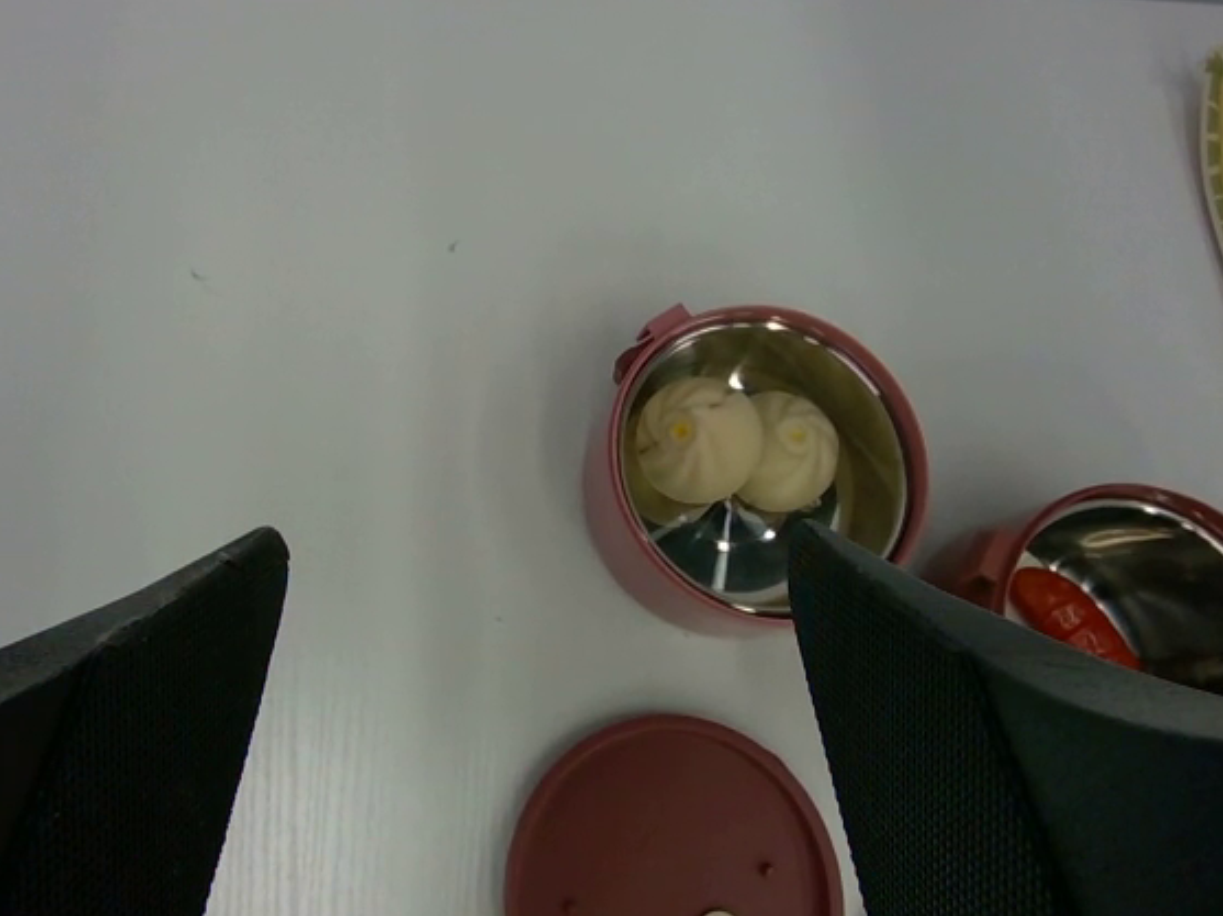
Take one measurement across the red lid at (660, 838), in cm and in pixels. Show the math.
True size ≈ 14.0 cm
Edges: (514, 838), (828, 838)
Apparent size = 828 - 514 = 314 px
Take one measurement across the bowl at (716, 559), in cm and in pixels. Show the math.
True size ≈ 14.3 cm
Edges: (756, 306), (756, 629)
Apparent size = 629 - 306 = 323 px
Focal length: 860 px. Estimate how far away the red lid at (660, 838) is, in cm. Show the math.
Distance from the camera = focal length · true size / apparent size = 860 · 14.0 / 314 = 38.3 cm
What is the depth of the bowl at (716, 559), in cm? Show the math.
Distance from the camera = focal length · true size / apparent size = 860 · 14.3 / 323 = 38.1 cm
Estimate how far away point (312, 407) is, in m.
0.420
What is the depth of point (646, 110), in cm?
49.5
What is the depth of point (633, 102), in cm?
49.5
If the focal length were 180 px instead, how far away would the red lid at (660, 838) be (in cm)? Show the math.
Distance from the camera = focal length · true size / apparent size = 180 · 14.0 / 314 = 8.0 cm
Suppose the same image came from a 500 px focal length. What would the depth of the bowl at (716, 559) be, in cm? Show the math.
Distance from the camera = focal length · true size / apparent size = 500 · 14.3 / 323 = 22.1 cm
